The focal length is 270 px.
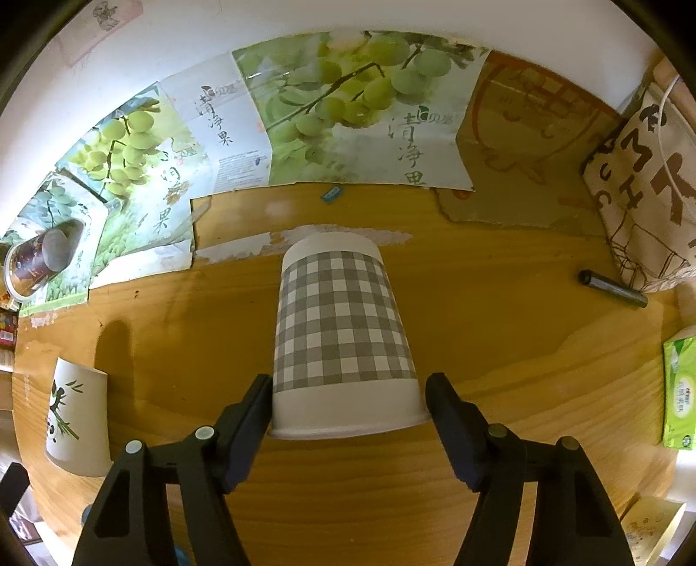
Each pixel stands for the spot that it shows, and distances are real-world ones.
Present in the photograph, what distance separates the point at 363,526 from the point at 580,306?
0.22m

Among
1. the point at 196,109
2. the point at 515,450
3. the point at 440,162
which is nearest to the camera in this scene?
the point at 515,450

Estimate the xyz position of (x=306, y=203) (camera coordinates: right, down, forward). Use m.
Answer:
(-0.032, -0.073, 0.179)

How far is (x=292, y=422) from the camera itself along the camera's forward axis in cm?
8.5

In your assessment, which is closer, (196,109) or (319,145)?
(196,109)

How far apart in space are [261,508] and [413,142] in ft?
0.95

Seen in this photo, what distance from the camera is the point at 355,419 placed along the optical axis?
8.1cm

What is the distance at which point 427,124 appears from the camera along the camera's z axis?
0.17m

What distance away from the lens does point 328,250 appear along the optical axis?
113 millimetres

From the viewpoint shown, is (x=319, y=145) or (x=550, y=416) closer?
(x=550, y=416)

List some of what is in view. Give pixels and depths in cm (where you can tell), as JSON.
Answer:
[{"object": "wooden table", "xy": [500, 330], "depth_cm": 15.3}, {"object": "black pen", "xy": [614, 288]}, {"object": "grey checked paper cup", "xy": [339, 335], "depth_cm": 9.4}]

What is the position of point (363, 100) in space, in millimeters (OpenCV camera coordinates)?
(8, -145, 148)

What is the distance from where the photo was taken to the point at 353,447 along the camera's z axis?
140mm

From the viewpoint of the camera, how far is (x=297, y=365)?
92mm

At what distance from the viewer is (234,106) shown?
0.450 ft

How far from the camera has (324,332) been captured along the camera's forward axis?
9.4cm

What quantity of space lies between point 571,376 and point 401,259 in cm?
15.3

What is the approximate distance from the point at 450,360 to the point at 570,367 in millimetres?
101
